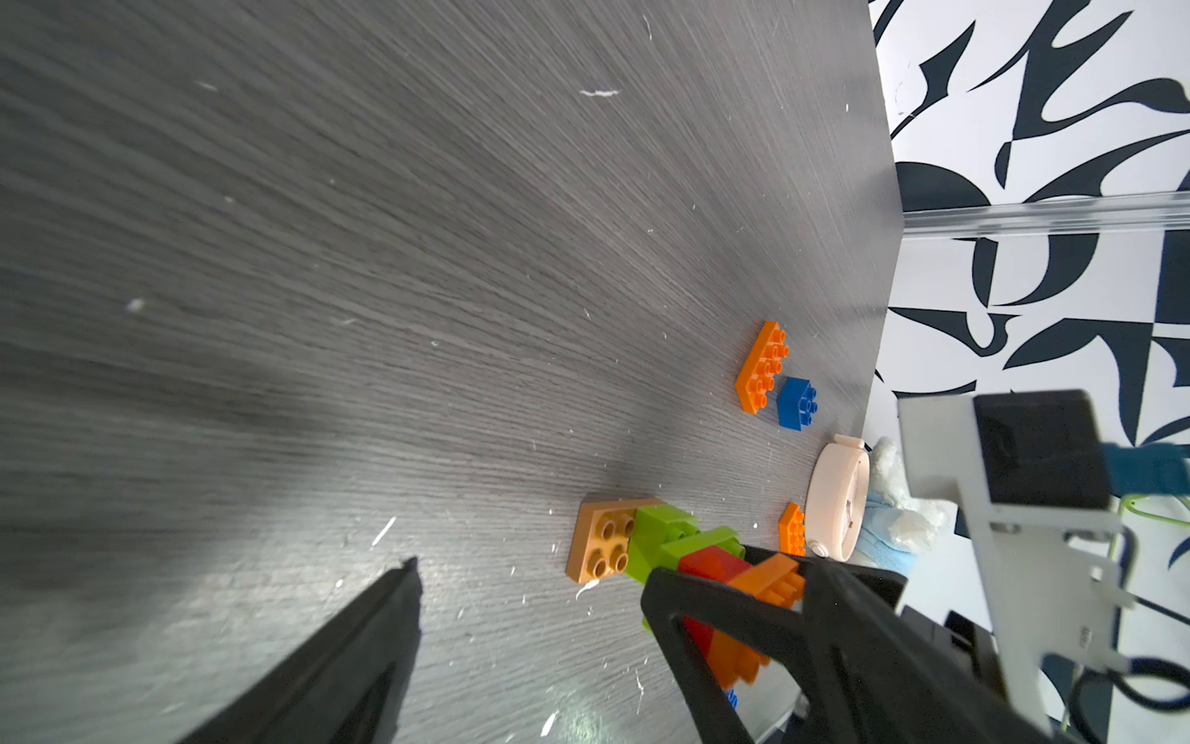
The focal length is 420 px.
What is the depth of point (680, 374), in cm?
24.9
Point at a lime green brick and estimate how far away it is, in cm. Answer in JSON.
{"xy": [663, 522], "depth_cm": 20.4}
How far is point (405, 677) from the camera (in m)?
0.095
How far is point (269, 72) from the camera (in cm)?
9.9
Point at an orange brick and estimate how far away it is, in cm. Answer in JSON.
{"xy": [753, 383], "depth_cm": 30.4}
